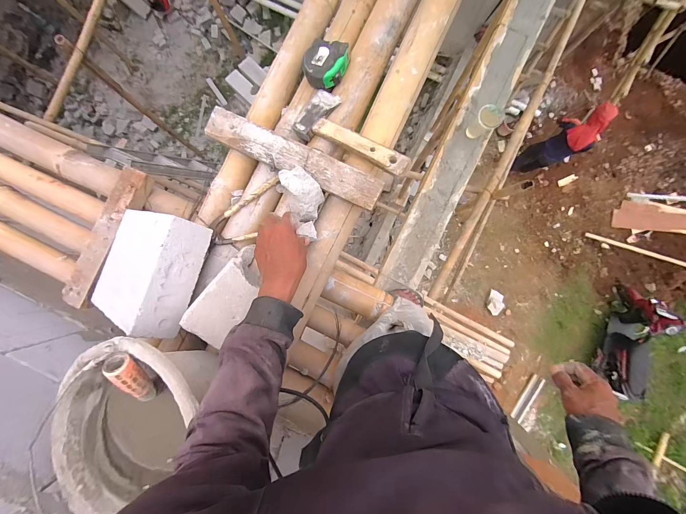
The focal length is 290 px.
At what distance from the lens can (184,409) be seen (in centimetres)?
35.3

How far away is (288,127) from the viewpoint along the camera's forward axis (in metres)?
0.563

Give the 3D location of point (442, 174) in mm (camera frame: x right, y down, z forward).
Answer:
(430, -356, 1250)

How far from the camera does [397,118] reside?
1.810 feet

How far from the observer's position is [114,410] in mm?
462

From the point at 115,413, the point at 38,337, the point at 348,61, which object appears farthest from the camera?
the point at 38,337

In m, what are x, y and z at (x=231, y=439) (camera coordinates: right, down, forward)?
(-0.114, 0.187, 0.295)

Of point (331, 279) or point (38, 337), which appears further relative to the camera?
point (38, 337)

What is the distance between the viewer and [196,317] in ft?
1.441

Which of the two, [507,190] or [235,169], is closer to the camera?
[235,169]

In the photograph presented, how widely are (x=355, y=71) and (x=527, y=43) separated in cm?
116.3

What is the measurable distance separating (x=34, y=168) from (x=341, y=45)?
0.724m

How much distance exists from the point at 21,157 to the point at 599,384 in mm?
1206

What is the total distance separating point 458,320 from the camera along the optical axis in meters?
2.206

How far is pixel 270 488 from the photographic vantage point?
154 mm

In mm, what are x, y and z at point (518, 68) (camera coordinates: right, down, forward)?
(761, -816, 1256)

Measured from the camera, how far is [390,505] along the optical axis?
6.11 inches

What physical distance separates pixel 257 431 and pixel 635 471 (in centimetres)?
45.7

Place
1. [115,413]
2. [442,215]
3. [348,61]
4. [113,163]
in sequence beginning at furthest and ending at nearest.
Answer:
[113,163]
[442,215]
[348,61]
[115,413]

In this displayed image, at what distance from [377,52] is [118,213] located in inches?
24.07

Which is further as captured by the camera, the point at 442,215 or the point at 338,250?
the point at 442,215

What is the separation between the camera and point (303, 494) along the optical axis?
0.502 ft

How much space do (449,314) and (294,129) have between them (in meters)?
2.010
